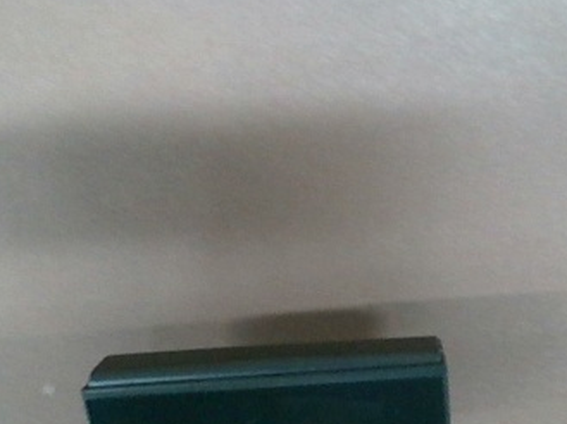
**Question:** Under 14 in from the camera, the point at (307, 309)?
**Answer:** Yes

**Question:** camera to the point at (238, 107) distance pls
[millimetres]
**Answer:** 159 mm

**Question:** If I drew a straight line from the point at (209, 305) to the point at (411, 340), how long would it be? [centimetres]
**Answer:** 6 cm

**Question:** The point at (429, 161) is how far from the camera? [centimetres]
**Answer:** 16 cm

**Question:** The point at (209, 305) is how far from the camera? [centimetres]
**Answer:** 17 cm

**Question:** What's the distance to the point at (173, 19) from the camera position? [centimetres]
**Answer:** 16 cm

